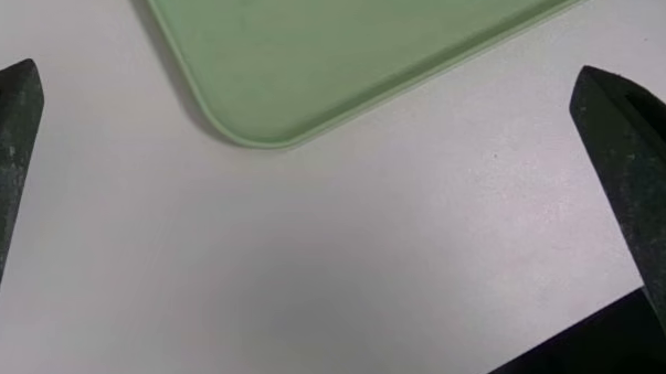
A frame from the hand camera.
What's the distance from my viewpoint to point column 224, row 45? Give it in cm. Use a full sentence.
The estimated depth of point column 224, row 45 from the camera is 33.2 cm.
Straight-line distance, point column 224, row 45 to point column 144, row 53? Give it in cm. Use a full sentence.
The direct distance between point column 224, row 45 and point column 144, row 53 works out to 3.8 cm.
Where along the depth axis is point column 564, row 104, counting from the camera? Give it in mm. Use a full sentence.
Relative to the camera, point column 564, row 104 sits at a depth of 369 mm.
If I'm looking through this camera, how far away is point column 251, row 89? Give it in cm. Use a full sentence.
The distance from the camera to point column 251, row 89 is 33.5 cm.
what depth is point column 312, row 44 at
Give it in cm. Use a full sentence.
The distance between the lens and point column 312, row 44 is 34.0 cm.
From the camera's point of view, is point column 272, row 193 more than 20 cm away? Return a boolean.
true
